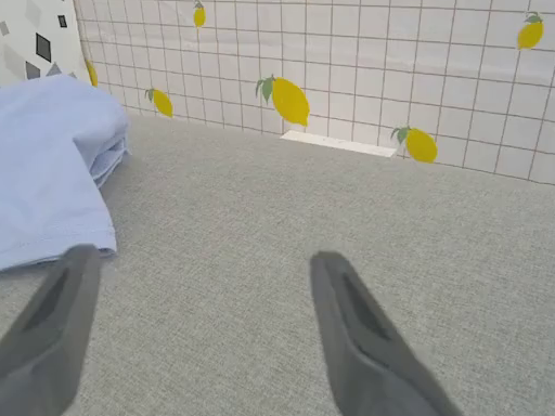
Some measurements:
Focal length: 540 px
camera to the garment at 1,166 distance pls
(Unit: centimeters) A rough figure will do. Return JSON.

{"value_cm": 34}

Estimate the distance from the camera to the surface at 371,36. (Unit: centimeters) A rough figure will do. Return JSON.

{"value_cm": 94}

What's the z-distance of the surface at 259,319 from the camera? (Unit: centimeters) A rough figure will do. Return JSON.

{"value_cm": 28}

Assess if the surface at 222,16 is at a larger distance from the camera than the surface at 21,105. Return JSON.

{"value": true}

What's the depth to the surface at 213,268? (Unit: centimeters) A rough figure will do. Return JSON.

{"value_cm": 32}

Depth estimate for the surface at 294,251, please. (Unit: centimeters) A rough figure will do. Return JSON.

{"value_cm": 33}

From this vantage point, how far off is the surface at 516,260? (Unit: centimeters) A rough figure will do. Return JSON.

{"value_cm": 32}

